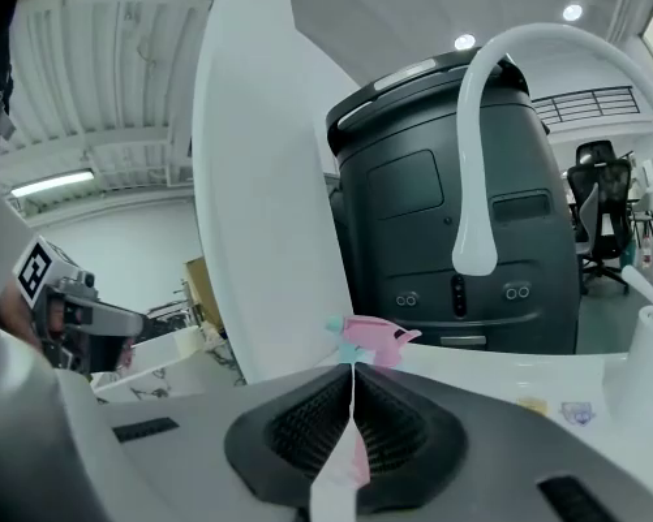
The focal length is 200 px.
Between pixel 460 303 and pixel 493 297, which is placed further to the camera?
pixel 460 303

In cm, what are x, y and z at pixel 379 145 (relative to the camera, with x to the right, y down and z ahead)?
(11.4, -26.2, 39.4)

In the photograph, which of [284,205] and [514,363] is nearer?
[514,363]

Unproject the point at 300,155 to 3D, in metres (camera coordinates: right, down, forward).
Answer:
(-0.060, -0.225, 0.396)

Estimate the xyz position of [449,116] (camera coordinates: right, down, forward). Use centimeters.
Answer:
(23.2, -29.0, 29.0)

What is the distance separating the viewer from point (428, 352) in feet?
0.886

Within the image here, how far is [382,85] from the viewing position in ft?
0.989

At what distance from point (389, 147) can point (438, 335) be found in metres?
0.433

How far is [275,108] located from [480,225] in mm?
459

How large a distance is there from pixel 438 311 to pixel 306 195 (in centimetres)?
37.4

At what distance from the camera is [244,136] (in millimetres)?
328

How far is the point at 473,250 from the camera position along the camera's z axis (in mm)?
102

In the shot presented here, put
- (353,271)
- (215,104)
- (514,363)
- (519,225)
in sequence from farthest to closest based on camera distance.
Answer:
(353,271)
(215,104)
(519,225)
(514,363)

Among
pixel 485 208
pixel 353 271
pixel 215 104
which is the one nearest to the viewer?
pixel 485 208

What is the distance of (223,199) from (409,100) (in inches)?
15.84

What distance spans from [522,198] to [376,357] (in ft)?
1.236

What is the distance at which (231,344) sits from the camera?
44.6cm

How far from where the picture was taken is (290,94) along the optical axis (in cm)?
38.7

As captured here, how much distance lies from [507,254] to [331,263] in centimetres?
35.4

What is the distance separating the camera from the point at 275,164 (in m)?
0.362

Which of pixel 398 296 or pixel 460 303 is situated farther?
pixel 398 296

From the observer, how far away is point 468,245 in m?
0.104

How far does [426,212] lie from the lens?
1.172ft
